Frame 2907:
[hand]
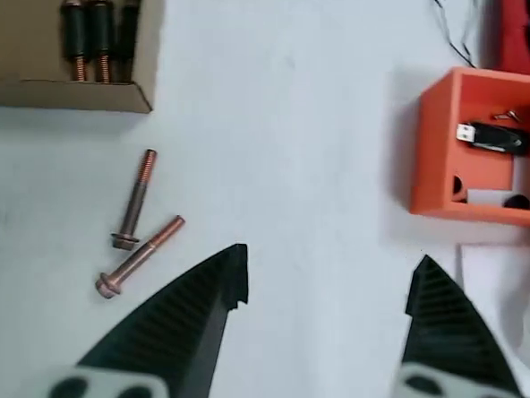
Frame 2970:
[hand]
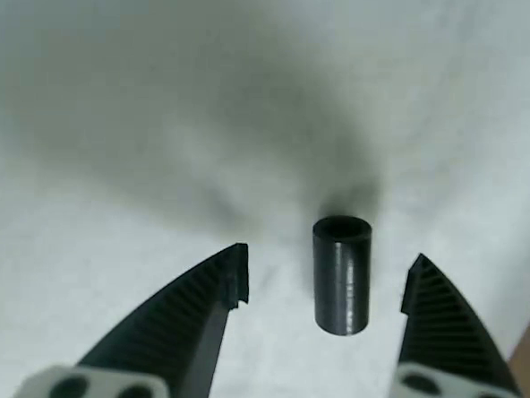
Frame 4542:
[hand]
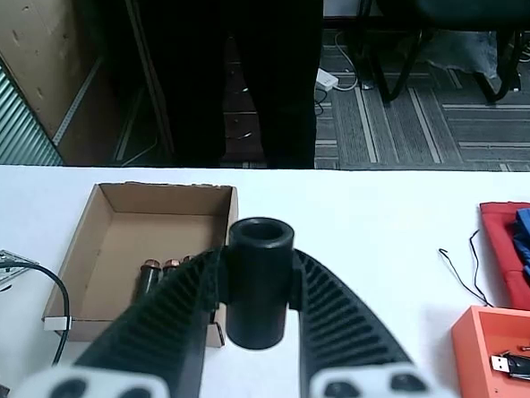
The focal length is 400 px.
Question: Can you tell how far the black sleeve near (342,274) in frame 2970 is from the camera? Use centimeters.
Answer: About 13.1 cm.

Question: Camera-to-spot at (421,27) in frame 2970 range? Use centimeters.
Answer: About 12.5 cm.

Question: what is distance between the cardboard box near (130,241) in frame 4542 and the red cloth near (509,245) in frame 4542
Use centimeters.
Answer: About 40.1 cm.

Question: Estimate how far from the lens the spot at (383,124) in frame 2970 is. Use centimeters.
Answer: About 13.5 cm.

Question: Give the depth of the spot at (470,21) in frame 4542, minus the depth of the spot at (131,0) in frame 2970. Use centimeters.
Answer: 120.6 cm.

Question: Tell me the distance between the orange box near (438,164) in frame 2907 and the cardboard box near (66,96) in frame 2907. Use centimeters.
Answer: About 25.8 cm.

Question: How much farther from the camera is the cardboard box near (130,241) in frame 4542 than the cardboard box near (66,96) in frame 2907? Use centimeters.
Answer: 16.3 cm.

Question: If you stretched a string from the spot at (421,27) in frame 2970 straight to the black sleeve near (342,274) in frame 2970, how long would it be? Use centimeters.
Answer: About 8.1 cm.

